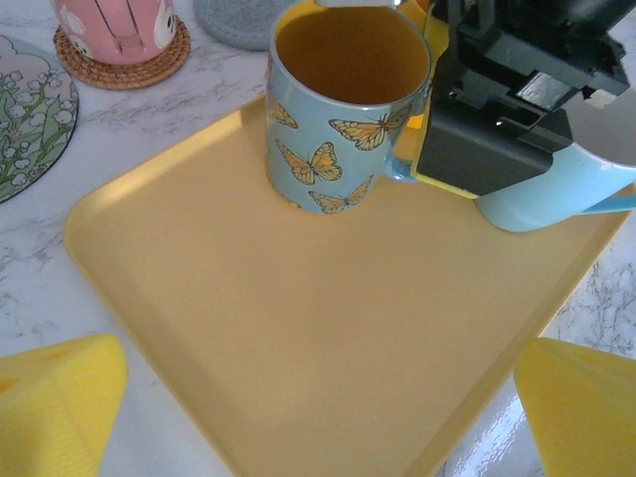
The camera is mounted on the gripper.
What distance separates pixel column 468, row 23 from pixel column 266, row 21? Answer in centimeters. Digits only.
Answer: 26.6
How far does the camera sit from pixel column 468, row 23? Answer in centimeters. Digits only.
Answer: 14.9
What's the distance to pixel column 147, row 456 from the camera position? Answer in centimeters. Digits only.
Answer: 21.0
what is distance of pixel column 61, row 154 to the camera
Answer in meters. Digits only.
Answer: 0.279
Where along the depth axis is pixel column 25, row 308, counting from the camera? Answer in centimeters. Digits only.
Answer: 23.3
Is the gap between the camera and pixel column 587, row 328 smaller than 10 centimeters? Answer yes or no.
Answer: No.
